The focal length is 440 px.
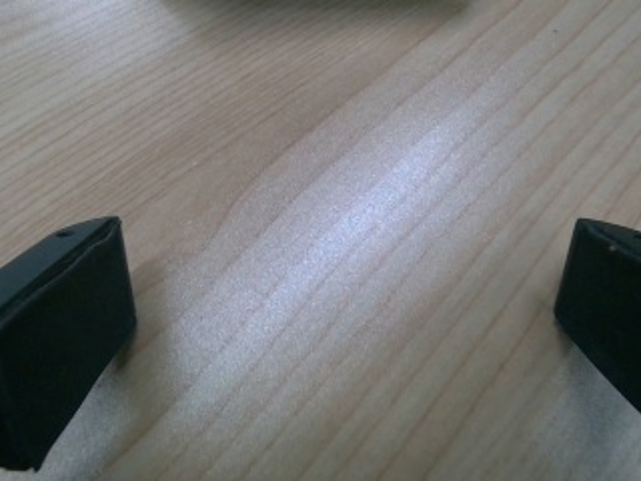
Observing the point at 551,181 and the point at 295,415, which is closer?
the point at 295,415

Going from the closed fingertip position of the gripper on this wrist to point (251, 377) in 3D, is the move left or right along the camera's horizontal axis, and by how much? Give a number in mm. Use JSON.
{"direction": "left", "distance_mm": 23}

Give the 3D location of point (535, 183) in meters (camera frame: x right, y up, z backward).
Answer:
(0.054, 0.014, -0.110)

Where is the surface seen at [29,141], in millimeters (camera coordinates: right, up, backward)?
(-76, 26, -111)

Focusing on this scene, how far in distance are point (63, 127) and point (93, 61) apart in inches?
0.92

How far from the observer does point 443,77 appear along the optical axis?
123 mm

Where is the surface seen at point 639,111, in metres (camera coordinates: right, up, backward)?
(0.088, 0.036, -0.120)

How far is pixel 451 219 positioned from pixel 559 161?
3.5 cm

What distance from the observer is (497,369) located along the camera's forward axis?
0.092 meters

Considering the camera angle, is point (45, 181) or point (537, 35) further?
point (537, 35)

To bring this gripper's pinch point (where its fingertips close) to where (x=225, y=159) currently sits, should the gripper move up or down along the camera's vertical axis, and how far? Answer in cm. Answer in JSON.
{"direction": "up", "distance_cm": 2.7}

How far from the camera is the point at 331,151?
0.367 feet

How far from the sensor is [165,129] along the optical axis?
4.46 inches

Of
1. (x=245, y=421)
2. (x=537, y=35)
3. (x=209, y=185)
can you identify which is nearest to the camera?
(x=245, y=421)

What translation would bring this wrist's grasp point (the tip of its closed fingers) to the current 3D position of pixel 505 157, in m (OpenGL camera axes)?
(0.039, 0.028, 0.000)

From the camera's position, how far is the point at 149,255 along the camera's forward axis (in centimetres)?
9.9

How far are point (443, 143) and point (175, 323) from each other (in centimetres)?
8.0

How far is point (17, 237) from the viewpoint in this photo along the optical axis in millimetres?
100

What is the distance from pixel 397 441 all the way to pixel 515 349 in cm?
3.2

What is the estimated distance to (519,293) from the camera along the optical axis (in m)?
0.099

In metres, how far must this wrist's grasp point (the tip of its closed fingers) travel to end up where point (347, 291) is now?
0.016

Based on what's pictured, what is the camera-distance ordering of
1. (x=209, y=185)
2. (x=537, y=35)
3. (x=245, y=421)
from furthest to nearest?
1. (x=537, y=35)
2. (x=209, y=185)
3. (x=245, y=421)

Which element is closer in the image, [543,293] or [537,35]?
[543,293]

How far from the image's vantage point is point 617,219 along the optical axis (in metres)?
0.107

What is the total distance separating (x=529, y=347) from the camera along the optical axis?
0.308 feet

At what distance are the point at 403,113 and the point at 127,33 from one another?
8.4 cm
